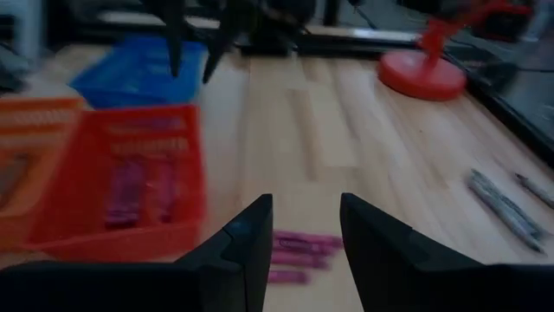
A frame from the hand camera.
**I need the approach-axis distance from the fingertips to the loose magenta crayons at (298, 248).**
100 millimeters

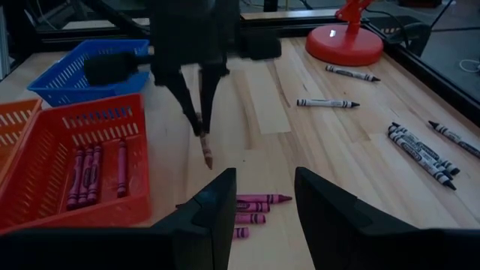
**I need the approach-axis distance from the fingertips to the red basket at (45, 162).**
124 millimeters

